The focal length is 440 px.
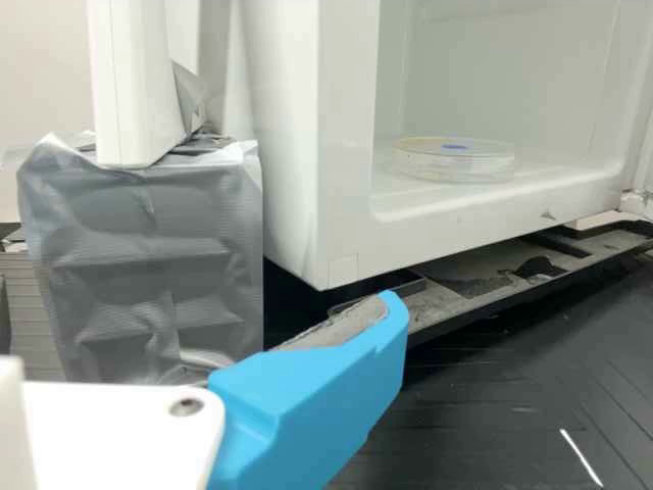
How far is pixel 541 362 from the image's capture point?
24.3cm

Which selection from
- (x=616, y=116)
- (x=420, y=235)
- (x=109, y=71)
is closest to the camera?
(x=109, y=71)

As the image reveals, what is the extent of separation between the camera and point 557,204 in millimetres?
327

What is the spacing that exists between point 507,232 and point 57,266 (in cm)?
26.3

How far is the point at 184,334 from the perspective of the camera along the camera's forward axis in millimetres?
205

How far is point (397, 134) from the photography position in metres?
0.56

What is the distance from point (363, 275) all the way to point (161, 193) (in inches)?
4.48

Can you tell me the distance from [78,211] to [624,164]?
39.3cm

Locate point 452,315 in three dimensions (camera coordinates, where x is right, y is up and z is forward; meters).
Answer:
(0.067, -0.039, 0.244)

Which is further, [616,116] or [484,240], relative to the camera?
[616,116]

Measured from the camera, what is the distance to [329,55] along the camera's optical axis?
0.19 metres

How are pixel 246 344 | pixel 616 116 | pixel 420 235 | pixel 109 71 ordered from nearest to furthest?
pixel 109 71
pixel 246 344
pixel 420 235
pixel 616 116

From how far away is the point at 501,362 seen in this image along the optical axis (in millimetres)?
243

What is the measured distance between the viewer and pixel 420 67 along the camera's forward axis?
1.740 feet

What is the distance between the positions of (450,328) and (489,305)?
30 millimetres

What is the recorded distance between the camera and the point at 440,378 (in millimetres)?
233

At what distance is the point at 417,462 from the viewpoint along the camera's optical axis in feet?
0.62

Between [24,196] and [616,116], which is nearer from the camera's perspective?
[24,196]

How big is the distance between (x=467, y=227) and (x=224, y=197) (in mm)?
163

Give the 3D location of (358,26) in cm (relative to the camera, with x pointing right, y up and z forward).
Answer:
(1.2, 9.5, 19.5)

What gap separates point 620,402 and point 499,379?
0.06 m

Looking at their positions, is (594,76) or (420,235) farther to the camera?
(594,76)

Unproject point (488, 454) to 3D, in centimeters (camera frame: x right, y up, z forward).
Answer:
(6.7, -9.0, 19.2)
